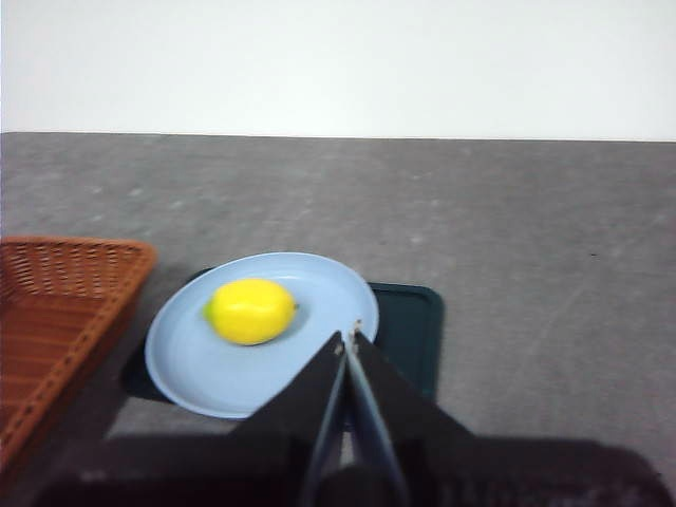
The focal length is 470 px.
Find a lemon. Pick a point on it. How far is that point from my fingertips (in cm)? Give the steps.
Where the fingertips would meet: pixel (350, 366), depth ≈ 12.3 cm
Lemon: pixel (249, 311), depth ≈ 39.6 cm
Ahead = object depth − fingertip depth = 39.6 − 12.3 = 27.3 cm
Right of the fingertips ≈ -8.1 cm
Down from the fingertips ≈ 2.0 cm
Total distance = √(ahead² + right² + down²) = √(27.3² + (-8.1)² + 2.0²) = 28.5 cm
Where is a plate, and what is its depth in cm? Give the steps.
Position in the image: (209, 375)
Opposite edges: (157, 386), (350, 269)
Apparent size = √((350 − 157)² + (386 − 269)²) = 226 px
True size ≈ 19.8 cm
Distance from the camera = focal length × true size / apparent size = 470 × 19.8 / 226 = 41.2 cm
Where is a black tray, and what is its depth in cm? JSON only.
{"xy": [412, 311], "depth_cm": 45.7}
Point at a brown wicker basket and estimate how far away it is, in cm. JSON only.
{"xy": [69, 289], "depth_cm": 48.9}
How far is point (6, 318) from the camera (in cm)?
47.1
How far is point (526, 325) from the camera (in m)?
0.44
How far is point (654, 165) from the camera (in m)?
0.66
